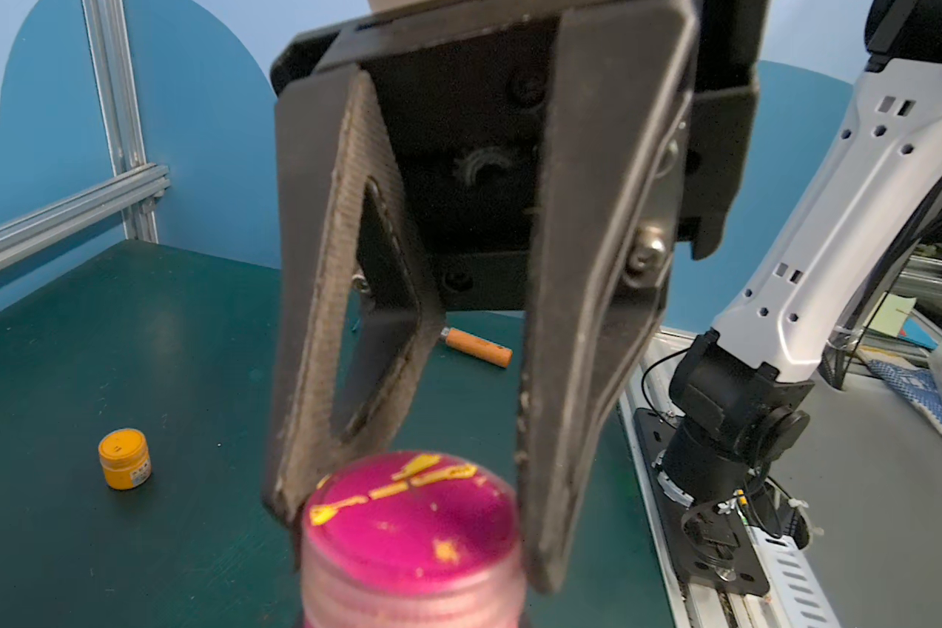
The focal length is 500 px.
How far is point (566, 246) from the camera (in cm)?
7.6
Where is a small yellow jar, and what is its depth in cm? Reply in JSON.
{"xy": [124, 456], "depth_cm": 37.8}
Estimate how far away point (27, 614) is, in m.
0.309
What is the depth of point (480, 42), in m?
0.092
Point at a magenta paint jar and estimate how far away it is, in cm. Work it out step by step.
Pixel: (410, 552)
Edge pixels: (302, 592), (525, 592)
Apparent size = 525 - 302 = 223 px
Actual size ≈ 3.0 cm
Distance from the camera = focal length * actual size / apparent size = 500 * 3.0 / 223 = 6.7 cm
